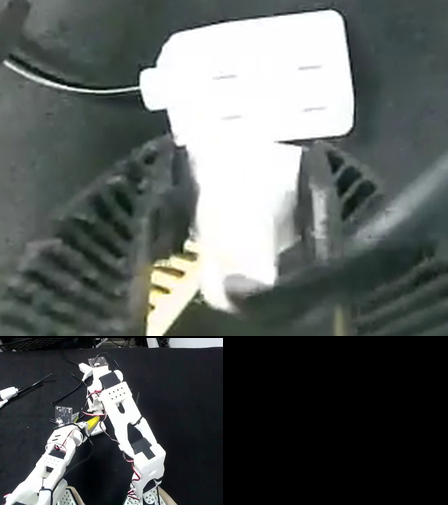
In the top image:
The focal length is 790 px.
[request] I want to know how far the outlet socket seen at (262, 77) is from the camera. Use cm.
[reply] Depth: 20.4 cm.
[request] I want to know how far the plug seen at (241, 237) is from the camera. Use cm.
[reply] Depth: 12.6 cm.
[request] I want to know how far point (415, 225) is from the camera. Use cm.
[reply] Depth: 10.9 cm.
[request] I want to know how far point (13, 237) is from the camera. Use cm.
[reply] Depth: 26.2 cm.
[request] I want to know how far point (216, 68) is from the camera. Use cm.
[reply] Depth: 20.5 cm.
